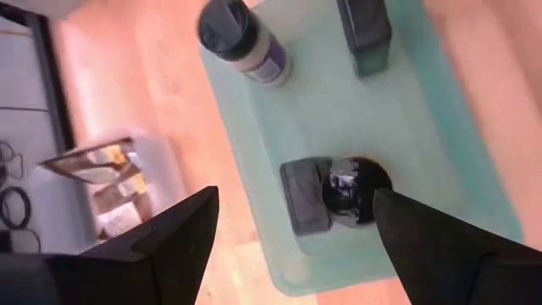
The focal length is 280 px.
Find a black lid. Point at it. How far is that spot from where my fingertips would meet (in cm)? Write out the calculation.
Where the fingertips would meet: pixel (298, 203), depth ≈ 11.0 cm
Black lid: pixel (229, 22), depth ≈ 20.0 cm
Forward = object depth - fingertip depth = 20.0 - 11.0 = 9.0 cm
Right of the fingertips ≈ -4.2 cm
Down from the fingertips ≈ -11.6 cm
Straight-line distance = √(forward² + right² + down²) = √(9.0² + (-4.2)² + (-11.6)²) = 15.3 cm
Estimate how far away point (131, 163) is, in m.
0.334
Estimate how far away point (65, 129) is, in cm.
41.1
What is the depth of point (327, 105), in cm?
28.7
